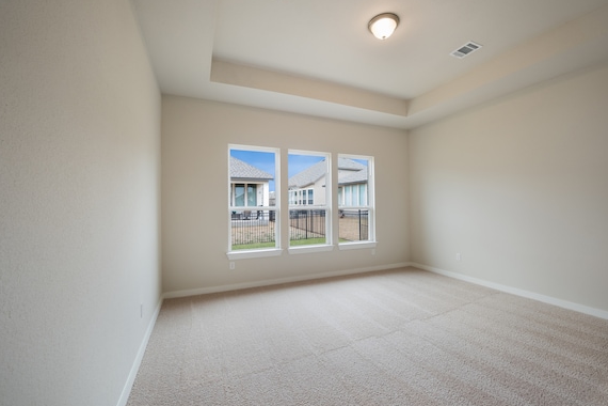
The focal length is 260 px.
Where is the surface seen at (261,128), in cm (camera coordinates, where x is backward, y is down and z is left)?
(-414, -117, 65)

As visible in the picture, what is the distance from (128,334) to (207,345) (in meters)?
0.76

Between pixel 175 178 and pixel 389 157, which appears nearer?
pixel 175 178

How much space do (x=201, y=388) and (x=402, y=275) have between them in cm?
368

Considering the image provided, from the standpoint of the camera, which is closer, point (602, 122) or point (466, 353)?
point (466, 353)

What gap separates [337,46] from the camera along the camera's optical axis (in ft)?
9.73

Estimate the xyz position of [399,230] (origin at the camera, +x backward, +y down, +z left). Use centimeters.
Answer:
(-522, 54, -192)

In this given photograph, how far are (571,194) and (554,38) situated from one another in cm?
178

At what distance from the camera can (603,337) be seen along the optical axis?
245cm

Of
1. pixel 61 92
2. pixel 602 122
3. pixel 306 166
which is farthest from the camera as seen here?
pixel 306 166

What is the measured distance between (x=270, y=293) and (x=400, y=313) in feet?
5.77

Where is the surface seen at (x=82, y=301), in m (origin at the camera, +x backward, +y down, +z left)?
(-1.21, 0.43, 0.98)

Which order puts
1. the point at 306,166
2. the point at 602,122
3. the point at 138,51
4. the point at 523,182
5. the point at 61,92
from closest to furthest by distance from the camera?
the point at 61,92 → the point at 138,51 → the point at 602,122 → the point at 523,182 → the point at 306,166

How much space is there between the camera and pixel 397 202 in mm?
5219

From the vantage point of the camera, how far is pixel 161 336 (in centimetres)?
264

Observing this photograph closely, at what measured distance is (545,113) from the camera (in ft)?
10.7

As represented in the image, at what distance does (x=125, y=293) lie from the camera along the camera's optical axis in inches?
73.4

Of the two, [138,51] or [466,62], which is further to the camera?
[466,62]

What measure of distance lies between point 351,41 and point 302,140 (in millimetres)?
1790

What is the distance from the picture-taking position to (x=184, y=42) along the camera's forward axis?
2491 millimetres

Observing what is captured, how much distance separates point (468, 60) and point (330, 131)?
2199 mm

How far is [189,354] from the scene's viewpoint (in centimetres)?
234

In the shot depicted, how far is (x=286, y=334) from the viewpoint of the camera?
264cm
